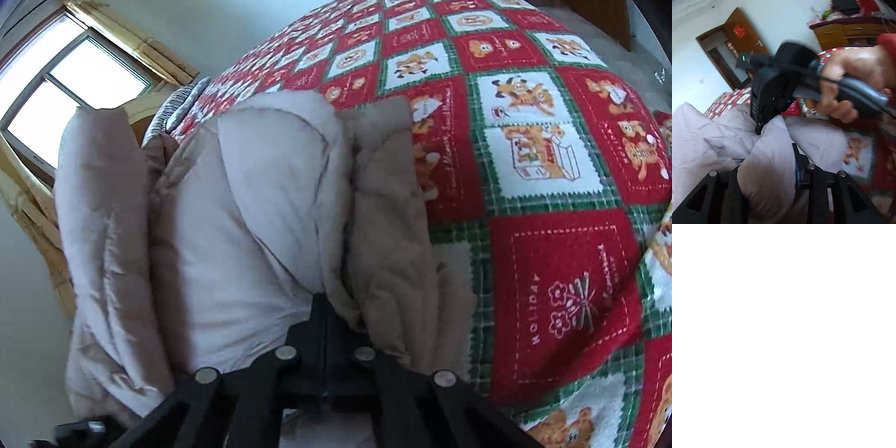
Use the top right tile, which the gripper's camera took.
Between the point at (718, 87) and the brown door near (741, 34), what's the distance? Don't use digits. one thousand two hundred ninety-six millimetres
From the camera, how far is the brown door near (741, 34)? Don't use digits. one thousand seven hundred forty-nine millimetres
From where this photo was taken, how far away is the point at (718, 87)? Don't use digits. one thousand nine hundred sixty-five millimetres
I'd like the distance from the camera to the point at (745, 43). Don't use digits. one thousand nine hundred thirty-four millimetres
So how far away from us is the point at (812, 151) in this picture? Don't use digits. one hundred nineteen millimetres
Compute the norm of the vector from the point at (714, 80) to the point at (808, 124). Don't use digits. two thousand four hundred five millimetres
